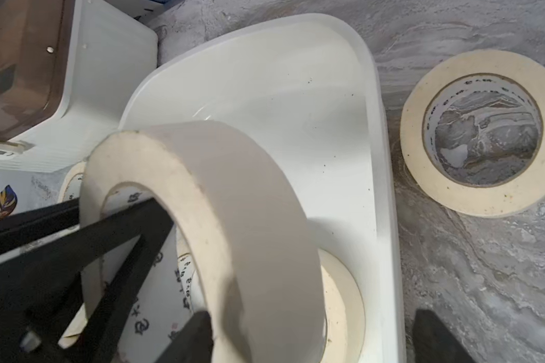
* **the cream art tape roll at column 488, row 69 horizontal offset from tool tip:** Right: 12.7 centimeters
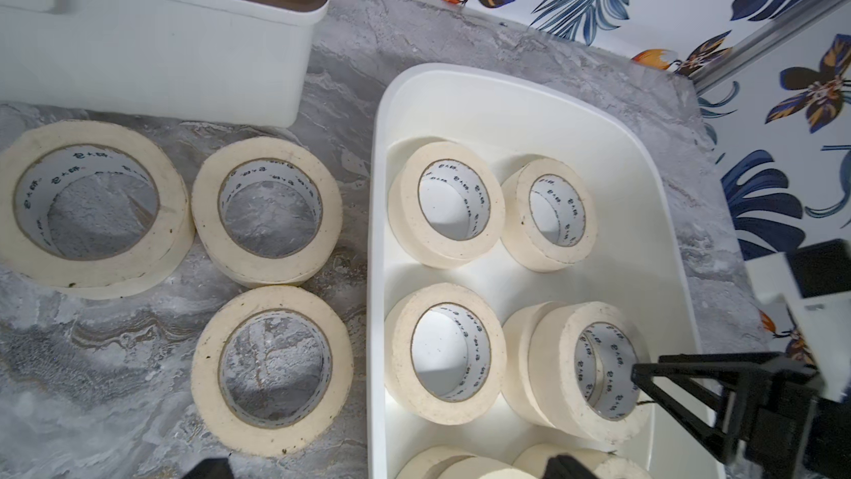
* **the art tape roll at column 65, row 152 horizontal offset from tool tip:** Left: 22.4 centimeters
